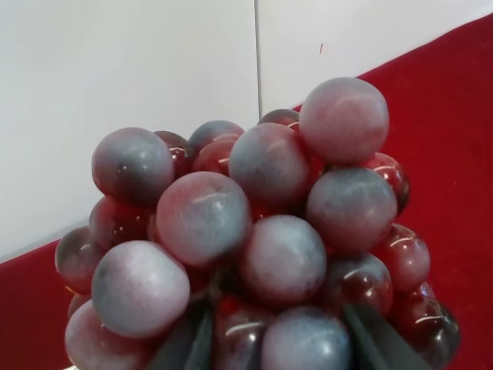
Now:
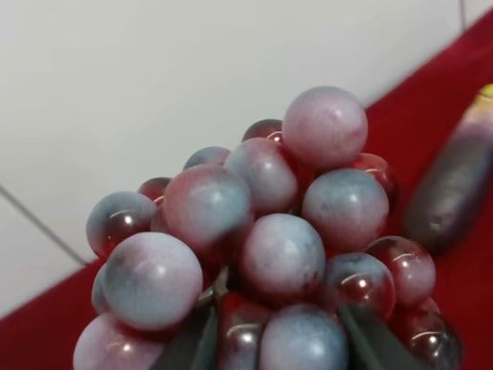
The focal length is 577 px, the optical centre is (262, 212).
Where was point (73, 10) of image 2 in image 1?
out of view
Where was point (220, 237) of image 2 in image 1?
moved
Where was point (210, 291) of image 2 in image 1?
moved
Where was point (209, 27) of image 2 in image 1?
[12, 93]
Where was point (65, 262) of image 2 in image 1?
out of view
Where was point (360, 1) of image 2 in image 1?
[170, 93]
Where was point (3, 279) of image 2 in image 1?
out of view
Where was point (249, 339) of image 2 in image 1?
moved
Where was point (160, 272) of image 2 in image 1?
moved
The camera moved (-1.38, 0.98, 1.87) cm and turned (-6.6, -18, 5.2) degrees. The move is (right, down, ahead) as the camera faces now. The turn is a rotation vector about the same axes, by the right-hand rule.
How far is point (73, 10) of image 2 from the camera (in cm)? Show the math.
Match in image 1: out of view, so can't triangulate
Estimated depth ≈ 36.7 cm
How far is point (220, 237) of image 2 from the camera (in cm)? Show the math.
Match in image 1: it moved, so can't triangulate
Estimated depth ≈ 10.7 cm
